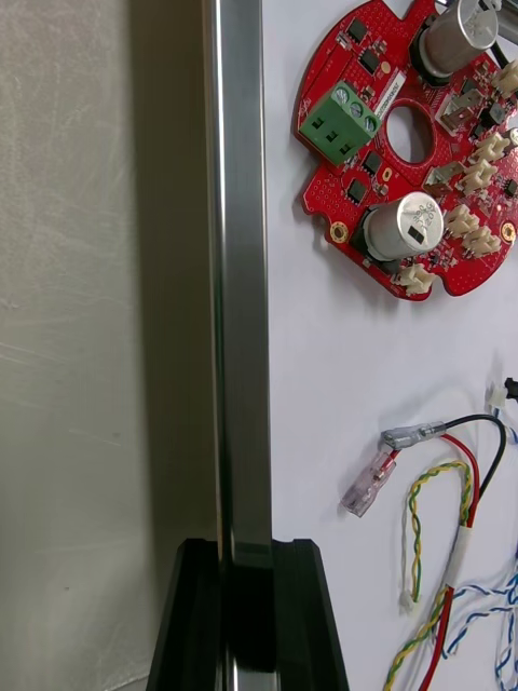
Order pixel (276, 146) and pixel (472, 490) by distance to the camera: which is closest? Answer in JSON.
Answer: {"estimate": "pixel (276, 146)"}
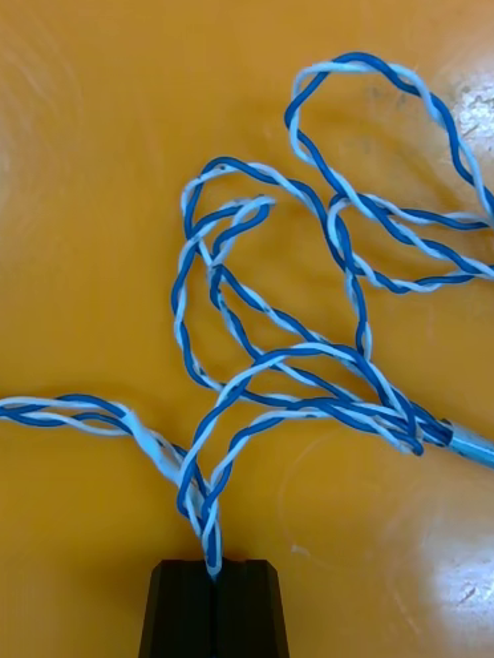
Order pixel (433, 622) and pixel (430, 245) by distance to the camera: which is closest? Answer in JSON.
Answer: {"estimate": "pixel (430, 245)"}
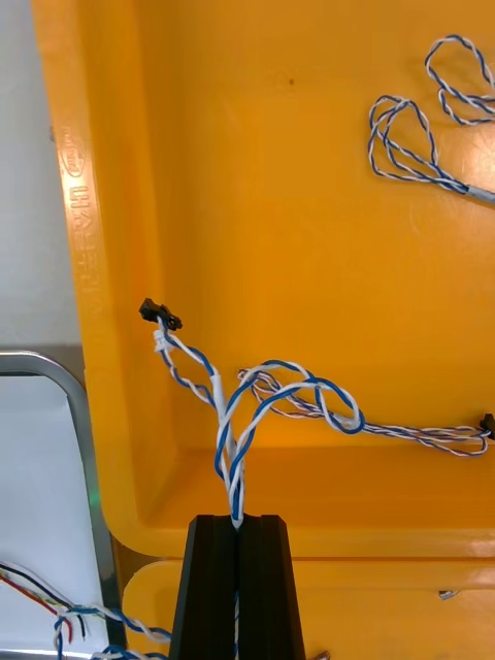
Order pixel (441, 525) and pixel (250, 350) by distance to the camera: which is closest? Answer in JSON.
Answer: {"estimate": "pixel (441, 525)"}
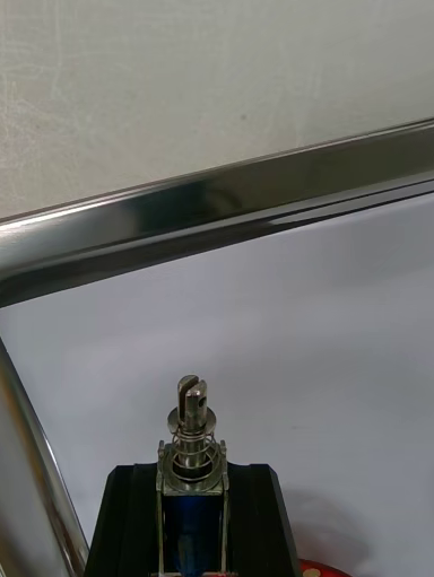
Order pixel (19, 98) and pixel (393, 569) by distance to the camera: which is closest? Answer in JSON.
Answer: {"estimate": "pixel (19, 98)"}
